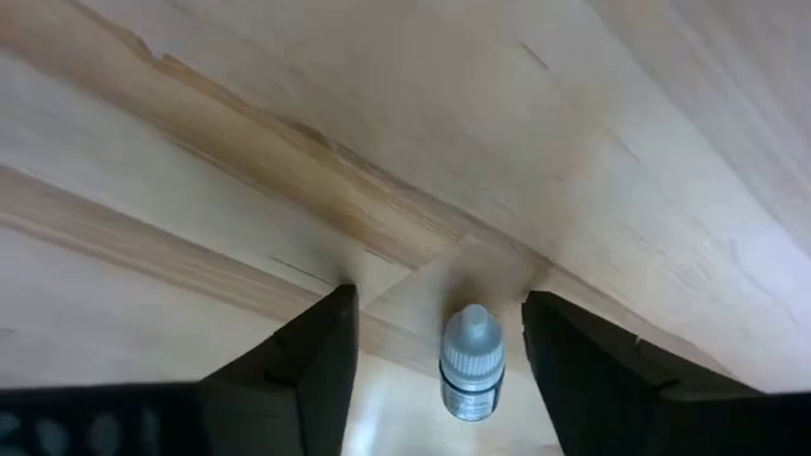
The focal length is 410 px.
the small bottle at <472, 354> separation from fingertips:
16 mm.
